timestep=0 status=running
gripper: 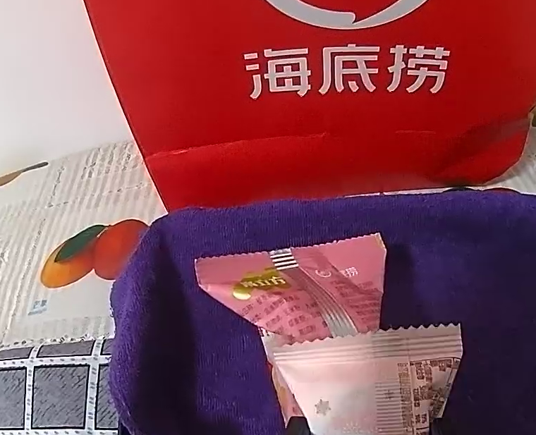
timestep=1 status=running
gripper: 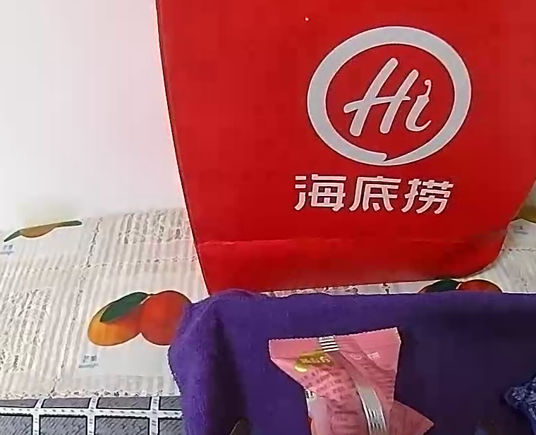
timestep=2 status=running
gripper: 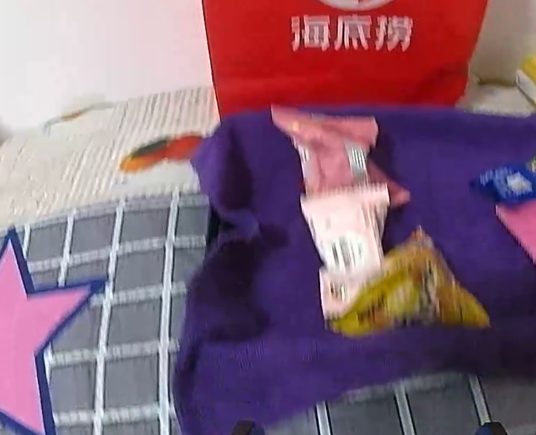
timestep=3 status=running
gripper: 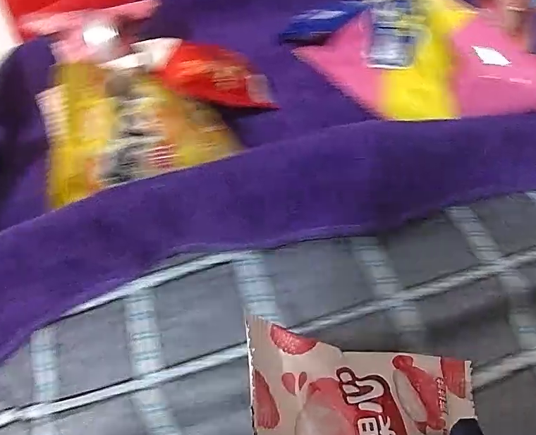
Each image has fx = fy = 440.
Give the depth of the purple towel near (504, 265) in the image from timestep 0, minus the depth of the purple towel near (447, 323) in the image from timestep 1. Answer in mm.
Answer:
-59
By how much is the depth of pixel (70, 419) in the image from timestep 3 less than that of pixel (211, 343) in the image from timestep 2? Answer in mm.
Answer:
71
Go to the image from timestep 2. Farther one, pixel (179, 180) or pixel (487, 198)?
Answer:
pixel (179, 180)
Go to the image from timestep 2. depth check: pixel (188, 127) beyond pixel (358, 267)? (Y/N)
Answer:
Y
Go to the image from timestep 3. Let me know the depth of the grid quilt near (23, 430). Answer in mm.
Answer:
125
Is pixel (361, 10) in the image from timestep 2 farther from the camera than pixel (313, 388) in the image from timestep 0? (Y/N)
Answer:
Y
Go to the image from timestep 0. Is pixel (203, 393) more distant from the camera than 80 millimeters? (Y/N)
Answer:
Y
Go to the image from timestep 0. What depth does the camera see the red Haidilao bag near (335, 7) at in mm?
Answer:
175
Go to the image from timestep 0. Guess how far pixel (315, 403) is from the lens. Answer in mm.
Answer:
108
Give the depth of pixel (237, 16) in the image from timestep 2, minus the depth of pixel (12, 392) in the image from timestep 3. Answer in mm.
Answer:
181
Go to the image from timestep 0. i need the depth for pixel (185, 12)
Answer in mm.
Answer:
177
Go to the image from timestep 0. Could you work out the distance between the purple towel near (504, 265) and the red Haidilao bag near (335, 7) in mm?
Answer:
155
